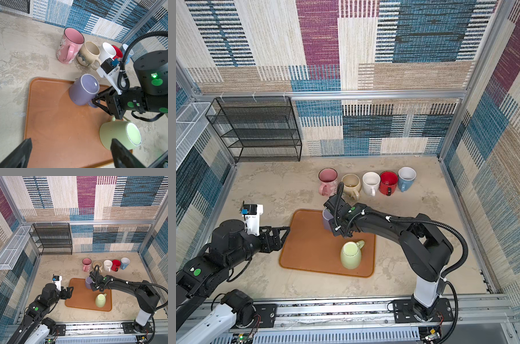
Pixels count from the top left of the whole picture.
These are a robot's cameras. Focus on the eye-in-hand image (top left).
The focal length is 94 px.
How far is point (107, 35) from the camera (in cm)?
76.2
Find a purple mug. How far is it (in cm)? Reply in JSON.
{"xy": [85, 90], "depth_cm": 29.5}
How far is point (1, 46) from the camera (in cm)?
35.0
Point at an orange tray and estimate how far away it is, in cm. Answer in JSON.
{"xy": [58, 123], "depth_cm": 29.8}
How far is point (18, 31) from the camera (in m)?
0.42
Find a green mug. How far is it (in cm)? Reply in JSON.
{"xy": [117, 133], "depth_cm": 27.8}
